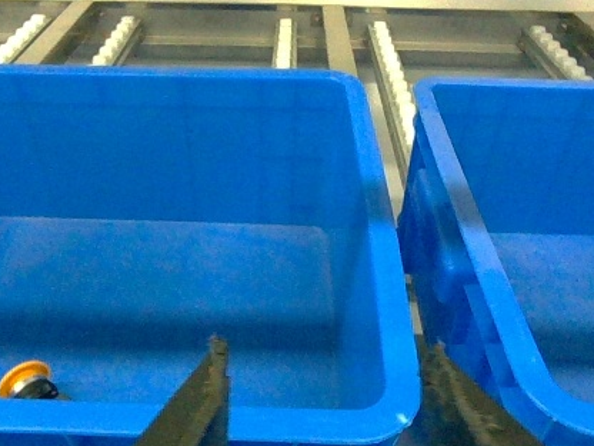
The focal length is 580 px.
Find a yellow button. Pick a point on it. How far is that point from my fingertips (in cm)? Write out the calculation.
Where the fingertips would meet: pixel (323, 373), depth: about 10.1 cm
Yellow button: pixel (27, 379), depth: about 40.6 cm
Forward = object depth - fingertip depth = 40.6 - 10.1 = 30.5 cm
Right of the fingertips: about -18.2 cm
Down from the fingertips: about 7.3 cm
Straight-line distance = sqrt(forward^2 + right^2 + down^2) = sqrt(30.5^2 + (-18.2)^2 + 7.3^2) = 36.3 cm
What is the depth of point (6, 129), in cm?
49.8
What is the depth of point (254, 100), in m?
0.473
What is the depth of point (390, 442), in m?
0.233
